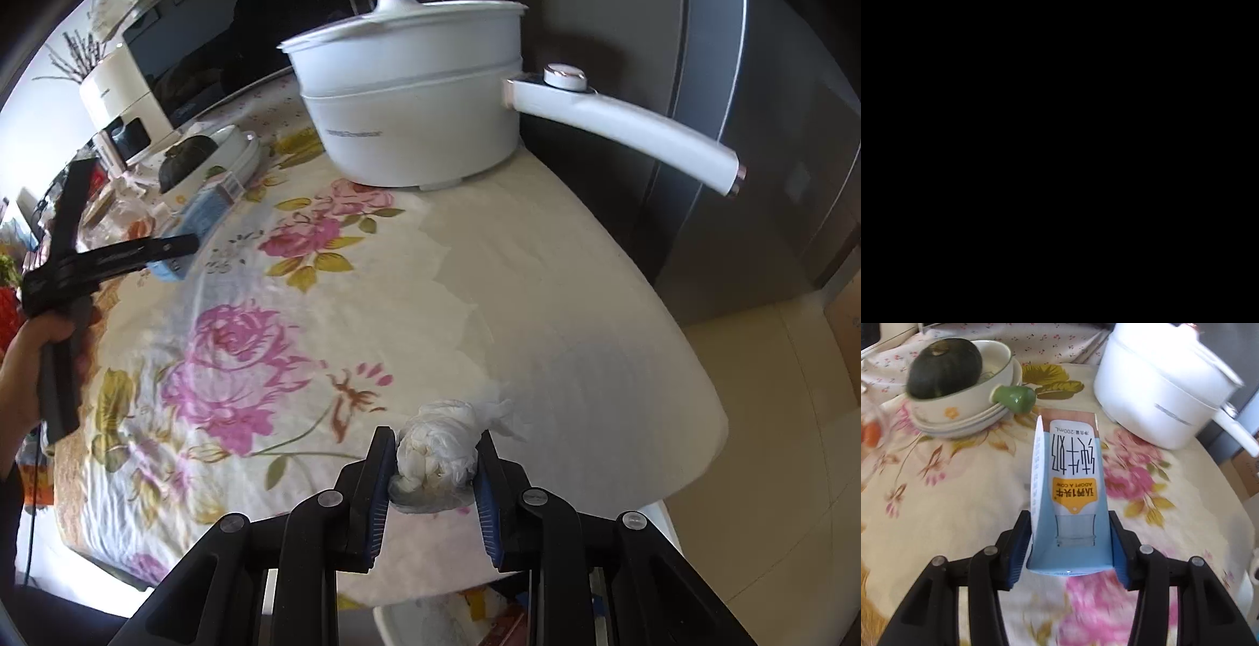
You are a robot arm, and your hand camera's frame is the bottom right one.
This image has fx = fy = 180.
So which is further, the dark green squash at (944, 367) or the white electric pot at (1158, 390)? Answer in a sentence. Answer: Out of the dark green squash at (944, 367) and the white electric pot at (1158, 390), the one further from the camera is the white electric pot.
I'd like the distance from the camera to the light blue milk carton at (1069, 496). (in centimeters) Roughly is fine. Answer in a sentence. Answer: The z-distance from the camera to the light blue milk carton at (1069, 496) is 10 centimeters.
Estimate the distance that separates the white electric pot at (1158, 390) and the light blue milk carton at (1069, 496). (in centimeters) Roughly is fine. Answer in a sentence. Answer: The white electric pot at (1158, 390) and the light blue milk carton at (1069, 496) are 18 centimeters apart.
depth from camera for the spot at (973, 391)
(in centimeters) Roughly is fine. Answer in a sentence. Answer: The range from the camera to the spot at (973, 391) is 15 centimeters.
